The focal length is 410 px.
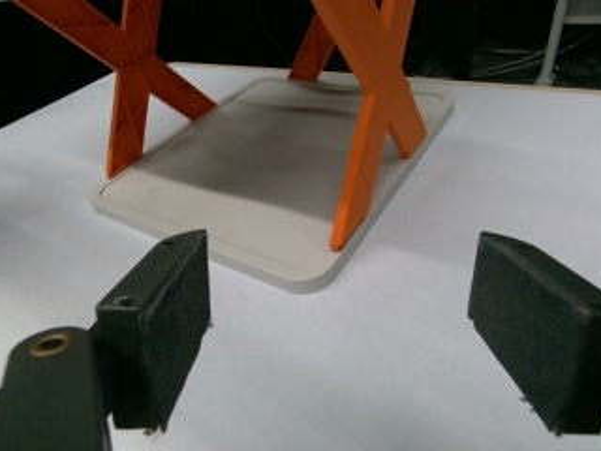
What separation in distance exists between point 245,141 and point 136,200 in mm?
110

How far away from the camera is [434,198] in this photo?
28.7 centimetres

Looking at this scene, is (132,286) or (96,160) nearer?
(132,286)

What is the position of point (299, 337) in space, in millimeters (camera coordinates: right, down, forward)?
(0, 60, 220)

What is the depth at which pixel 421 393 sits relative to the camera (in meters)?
0.186

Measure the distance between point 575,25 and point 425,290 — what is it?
2056 millimetres

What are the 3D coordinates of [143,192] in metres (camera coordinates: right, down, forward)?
(-0.132, -0.028, 0.342)

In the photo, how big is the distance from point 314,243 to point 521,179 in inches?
6.16

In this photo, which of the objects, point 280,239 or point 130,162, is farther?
point 130,162

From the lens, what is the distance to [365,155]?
0.775 feet

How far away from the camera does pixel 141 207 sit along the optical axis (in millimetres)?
327

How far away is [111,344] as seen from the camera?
6.7cm

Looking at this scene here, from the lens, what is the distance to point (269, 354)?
0.705 feet

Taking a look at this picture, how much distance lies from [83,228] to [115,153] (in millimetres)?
75

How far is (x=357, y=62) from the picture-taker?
20.8 cm

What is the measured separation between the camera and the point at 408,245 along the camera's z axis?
0.847 ft

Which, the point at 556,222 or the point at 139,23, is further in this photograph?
the point at 139,23

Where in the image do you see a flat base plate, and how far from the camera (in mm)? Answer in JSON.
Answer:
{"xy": [269, 170], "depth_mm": 334}
